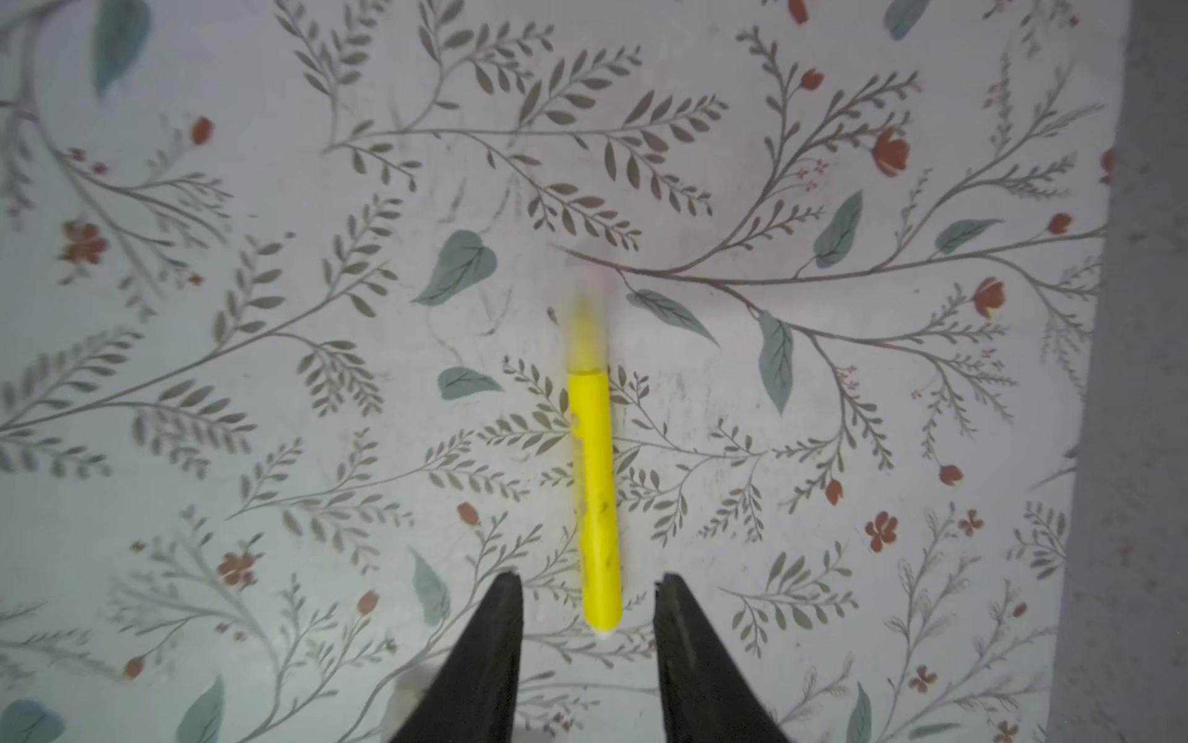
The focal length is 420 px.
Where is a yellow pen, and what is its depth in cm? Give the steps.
Position in the image: (588, 338)
Endpoints: (582, 290), (604, 631)
Apparent size = sqrt((604 - 582)**2 + (631 - 290)**2) = 342 px
Actual size ~ 12.2 cm
Distance = focal length * actual size / apparent size = 420 * 12.2 / 342 = 15.0 cm
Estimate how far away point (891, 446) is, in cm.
18.1
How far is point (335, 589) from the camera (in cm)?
15.9
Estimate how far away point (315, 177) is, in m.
0.140
